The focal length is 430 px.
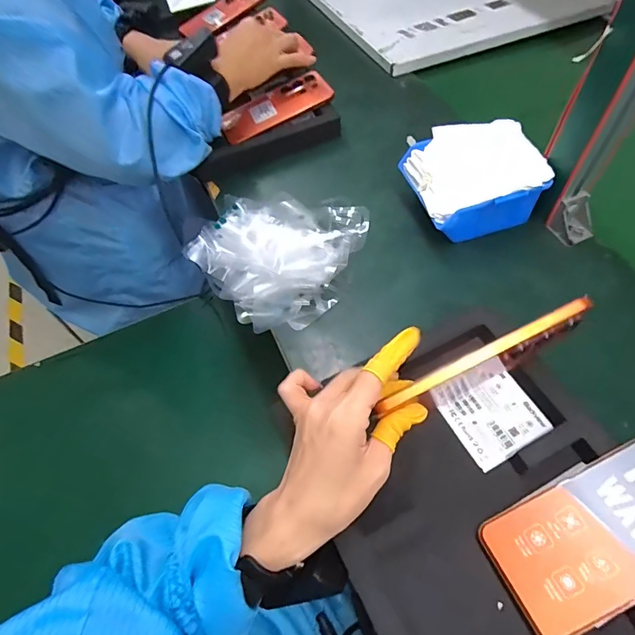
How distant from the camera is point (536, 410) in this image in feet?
1.19

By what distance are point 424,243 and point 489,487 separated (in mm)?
287

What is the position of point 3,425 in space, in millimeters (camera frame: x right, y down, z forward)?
(-479, 165, 658)

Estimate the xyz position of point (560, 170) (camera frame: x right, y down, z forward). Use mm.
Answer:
(259, -157, 459)

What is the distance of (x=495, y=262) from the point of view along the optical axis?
0.49 meters

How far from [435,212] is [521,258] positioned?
112 millimetres

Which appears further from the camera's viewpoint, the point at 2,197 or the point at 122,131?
the point at 2,197

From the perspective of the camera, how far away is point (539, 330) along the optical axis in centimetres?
30.1

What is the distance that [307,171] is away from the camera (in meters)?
0.61

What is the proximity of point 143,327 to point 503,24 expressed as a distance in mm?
802

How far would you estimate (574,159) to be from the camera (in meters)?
0.44

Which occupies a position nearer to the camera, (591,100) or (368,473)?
(368,473)

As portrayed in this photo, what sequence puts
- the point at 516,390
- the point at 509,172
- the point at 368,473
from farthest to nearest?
the point at 509,172 → the point at 516,390 → the point at 368,473

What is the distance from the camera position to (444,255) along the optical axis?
507mm

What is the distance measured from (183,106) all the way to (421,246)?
0.34 meters

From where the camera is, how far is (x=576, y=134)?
0.43 metres

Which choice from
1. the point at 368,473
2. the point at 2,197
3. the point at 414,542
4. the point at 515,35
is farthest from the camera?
the point at 515,35

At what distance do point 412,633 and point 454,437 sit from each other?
14.0cm

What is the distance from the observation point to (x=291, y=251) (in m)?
0.50

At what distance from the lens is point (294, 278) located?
18.86 inches

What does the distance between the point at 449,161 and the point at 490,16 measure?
0.44 metres

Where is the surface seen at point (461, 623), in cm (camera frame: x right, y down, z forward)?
(9.6, 20.4, 28.7)

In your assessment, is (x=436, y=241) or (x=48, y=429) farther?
(x=48, y=429)
